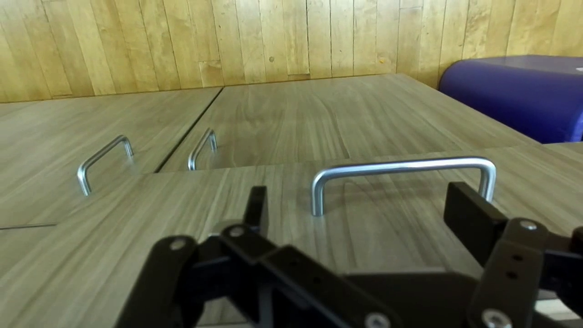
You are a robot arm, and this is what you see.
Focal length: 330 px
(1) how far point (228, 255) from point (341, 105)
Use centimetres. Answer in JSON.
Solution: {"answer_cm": 50.7}
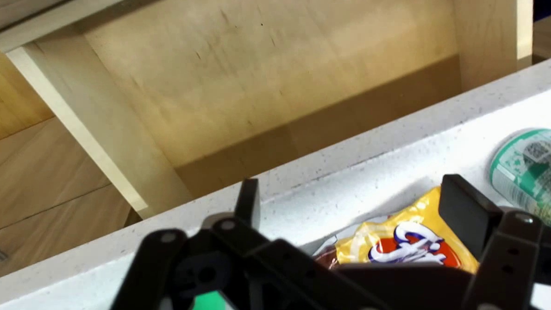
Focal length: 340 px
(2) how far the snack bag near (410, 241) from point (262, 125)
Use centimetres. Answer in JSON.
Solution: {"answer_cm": 20.8}
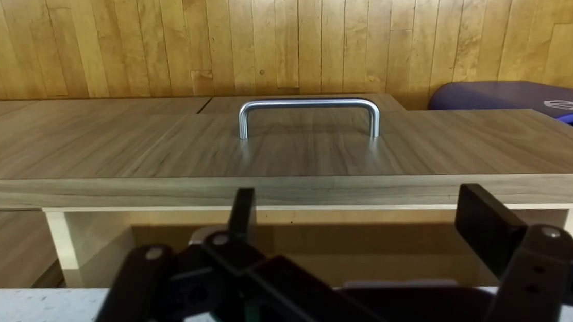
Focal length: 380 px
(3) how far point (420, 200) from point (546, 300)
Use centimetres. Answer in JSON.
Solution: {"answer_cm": 15.6}
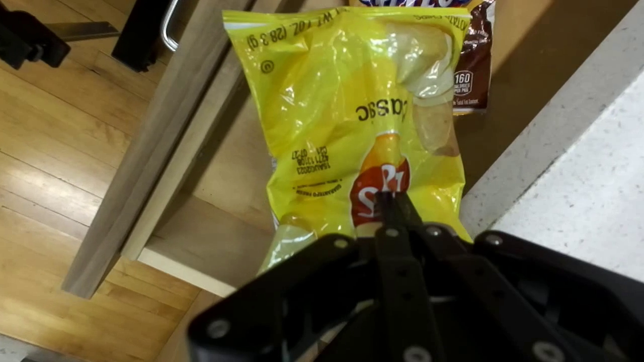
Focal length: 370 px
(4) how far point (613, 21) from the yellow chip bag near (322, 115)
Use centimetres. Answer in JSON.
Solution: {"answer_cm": 26.9}
